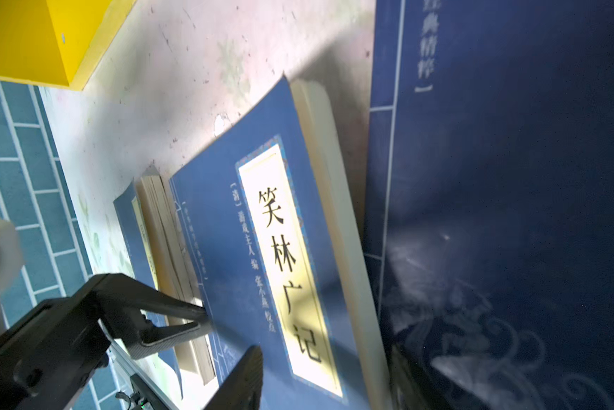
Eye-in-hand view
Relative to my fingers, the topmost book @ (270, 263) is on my left.
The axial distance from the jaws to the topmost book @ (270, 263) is 20 millimeters.
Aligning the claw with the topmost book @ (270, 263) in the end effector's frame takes 21 millimeters to the left and 27 millimeters up.
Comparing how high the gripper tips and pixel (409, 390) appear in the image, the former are higher.
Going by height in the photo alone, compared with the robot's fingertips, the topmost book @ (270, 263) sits higher.
